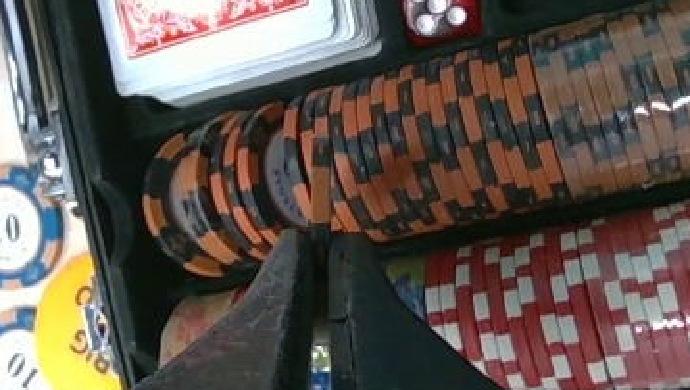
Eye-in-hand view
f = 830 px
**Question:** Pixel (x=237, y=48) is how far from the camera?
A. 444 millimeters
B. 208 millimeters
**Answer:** B. 208 millimeters

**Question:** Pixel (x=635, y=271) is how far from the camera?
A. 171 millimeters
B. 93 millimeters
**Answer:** A. 171 millimeters

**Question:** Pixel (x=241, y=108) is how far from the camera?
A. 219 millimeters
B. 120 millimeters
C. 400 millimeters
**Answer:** A. 219 millimeters

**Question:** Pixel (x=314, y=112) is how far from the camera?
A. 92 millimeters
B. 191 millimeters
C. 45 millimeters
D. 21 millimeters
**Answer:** B. 191 millimeters

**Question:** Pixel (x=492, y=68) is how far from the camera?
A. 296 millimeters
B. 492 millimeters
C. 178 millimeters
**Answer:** C. 178 millimeters

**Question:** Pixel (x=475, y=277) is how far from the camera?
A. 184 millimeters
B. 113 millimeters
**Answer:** A. 184 millimeters

